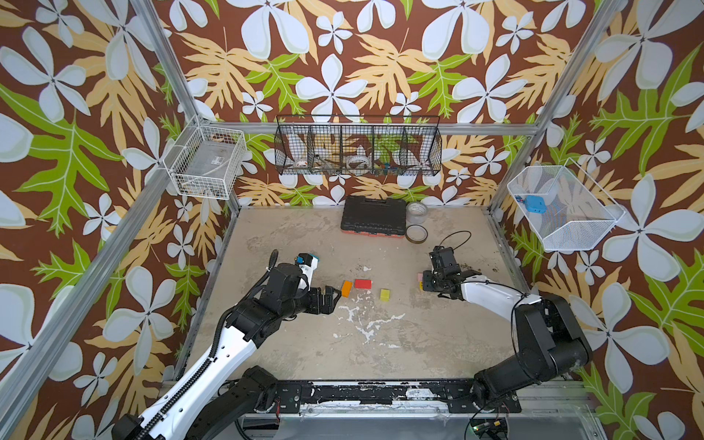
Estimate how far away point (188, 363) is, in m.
0.83
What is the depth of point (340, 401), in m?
0.76
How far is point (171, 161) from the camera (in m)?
0.78
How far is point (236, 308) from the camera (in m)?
0.54
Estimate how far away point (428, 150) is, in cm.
99.8
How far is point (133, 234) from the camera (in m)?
0.63
